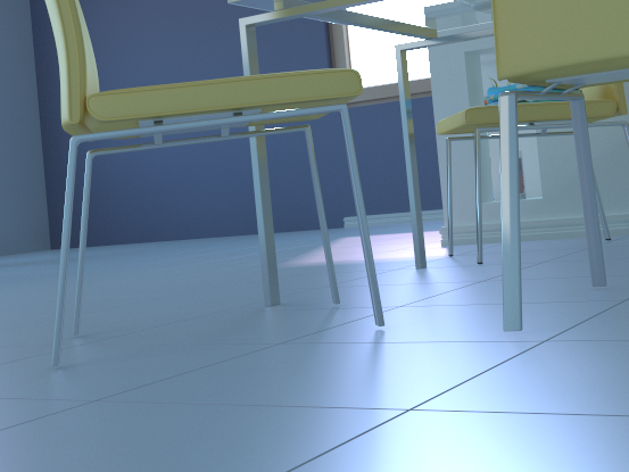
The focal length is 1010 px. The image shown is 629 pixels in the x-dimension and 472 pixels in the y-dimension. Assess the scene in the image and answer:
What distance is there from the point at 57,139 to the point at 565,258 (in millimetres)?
5596

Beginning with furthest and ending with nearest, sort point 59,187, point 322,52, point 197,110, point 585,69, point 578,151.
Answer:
point 59,187, point 322,52, point 578,151, point 197,110, point 585,69

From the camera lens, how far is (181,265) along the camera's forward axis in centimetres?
367

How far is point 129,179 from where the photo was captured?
275 inches

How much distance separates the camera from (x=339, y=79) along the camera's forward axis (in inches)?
56.5

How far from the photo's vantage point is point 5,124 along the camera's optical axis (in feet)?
23.5

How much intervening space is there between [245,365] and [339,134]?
4849 millimetres

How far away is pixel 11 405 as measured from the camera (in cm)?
116

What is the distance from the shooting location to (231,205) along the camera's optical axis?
653 centimetres

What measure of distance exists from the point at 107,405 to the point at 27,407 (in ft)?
0.33

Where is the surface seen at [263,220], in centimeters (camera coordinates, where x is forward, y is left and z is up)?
(193, 10, 3)

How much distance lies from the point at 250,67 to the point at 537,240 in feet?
4.85

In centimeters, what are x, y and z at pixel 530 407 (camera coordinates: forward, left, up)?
(87, -19, -15)

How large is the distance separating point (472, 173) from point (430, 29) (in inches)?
36.1

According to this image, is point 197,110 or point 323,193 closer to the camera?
point 197,110

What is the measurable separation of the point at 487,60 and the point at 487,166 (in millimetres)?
436

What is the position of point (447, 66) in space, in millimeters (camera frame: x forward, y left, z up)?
(3236, -433, 551)

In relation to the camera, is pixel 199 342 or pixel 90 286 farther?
pixel 90 286

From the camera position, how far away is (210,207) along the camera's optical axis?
662 centimetres

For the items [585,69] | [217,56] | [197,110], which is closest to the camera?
[585,69]

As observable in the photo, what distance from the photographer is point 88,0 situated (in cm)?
707

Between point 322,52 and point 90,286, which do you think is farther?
point 322,52

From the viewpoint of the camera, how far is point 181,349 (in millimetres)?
1465
